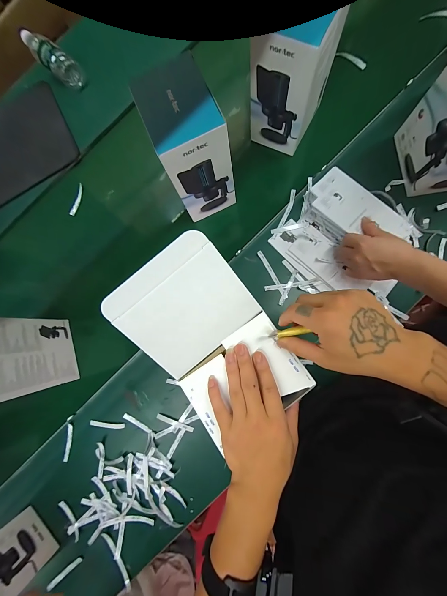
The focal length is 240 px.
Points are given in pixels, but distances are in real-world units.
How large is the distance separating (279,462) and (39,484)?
2.048 feet

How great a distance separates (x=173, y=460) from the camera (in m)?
0.53

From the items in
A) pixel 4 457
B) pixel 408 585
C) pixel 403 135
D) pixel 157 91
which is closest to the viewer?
pixel 408 585

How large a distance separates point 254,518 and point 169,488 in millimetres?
344

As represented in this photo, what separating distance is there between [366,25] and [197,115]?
0.53 m

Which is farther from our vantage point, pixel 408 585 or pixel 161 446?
pixel 161 446

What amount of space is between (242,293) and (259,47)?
1.358 feet

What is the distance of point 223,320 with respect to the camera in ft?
1.00

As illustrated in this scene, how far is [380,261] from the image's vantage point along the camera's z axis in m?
0.42

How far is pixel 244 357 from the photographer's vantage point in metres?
0.30

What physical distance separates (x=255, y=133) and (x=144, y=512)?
0.88m

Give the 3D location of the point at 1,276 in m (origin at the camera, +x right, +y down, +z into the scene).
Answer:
(-0.619, -0.060, 0.669)

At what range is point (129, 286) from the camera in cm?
26.3

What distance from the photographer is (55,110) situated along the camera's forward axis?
0.68 m

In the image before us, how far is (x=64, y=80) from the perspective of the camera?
0.65 meters

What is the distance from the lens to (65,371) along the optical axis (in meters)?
0.54

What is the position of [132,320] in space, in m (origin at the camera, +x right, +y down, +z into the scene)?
(-0.106, 0.026, 0.280)

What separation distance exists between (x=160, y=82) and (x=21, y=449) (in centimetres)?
93.6

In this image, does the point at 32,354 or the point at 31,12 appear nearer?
the point at 32,354

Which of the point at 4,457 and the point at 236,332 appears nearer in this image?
the point at 236,332

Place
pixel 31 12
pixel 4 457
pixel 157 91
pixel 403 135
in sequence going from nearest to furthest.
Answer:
pixel 157 91 < pixel 403 135 < pixel 4 457 < pixel 31 12

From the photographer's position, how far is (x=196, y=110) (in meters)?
0.36

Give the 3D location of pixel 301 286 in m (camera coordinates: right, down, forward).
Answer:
(0.172, -0.025, 0.530)
